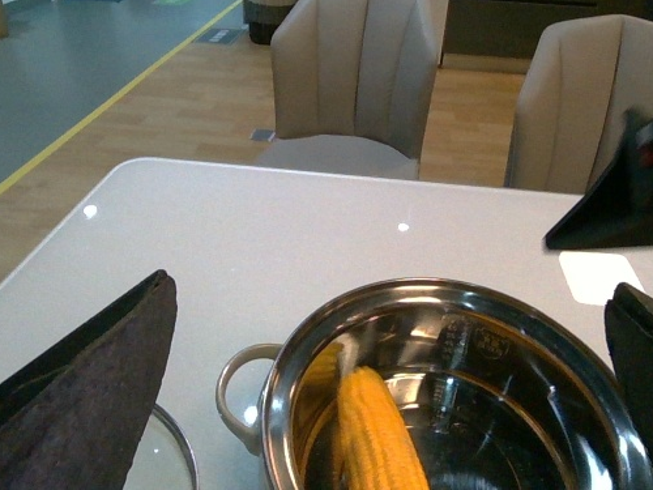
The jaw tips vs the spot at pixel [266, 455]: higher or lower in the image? higher
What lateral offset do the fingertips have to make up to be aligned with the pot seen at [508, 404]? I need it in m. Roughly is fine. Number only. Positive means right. 0.12
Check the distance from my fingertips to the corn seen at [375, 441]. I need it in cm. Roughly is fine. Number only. 26
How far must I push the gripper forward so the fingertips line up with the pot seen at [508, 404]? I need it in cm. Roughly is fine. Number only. 19
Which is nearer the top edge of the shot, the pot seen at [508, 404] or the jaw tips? the jaw tips
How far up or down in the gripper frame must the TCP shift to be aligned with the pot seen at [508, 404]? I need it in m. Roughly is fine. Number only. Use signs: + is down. 0.28
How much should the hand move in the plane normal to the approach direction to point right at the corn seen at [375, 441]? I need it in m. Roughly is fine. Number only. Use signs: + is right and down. [0.01, 0.23]
